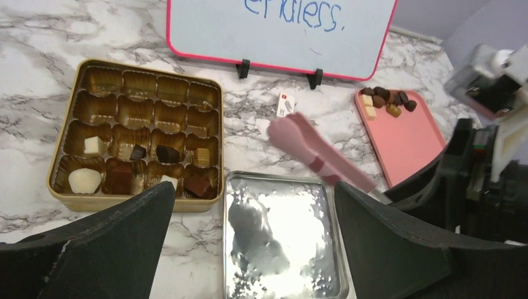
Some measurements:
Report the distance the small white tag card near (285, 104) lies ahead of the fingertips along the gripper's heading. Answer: 11.5 inches more.
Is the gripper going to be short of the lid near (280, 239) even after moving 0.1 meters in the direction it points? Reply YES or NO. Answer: NO
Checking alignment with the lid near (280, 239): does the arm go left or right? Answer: Should be right.
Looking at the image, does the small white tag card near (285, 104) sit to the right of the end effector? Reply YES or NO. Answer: YES
